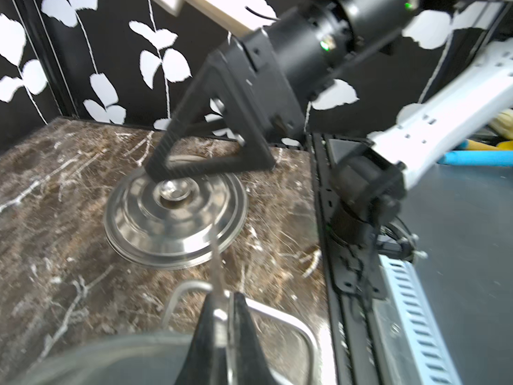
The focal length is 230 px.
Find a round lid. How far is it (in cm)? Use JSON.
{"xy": [165, 218], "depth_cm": 40.2}
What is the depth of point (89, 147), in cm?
57.2
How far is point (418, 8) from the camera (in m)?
0.145
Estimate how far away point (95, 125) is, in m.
0.650
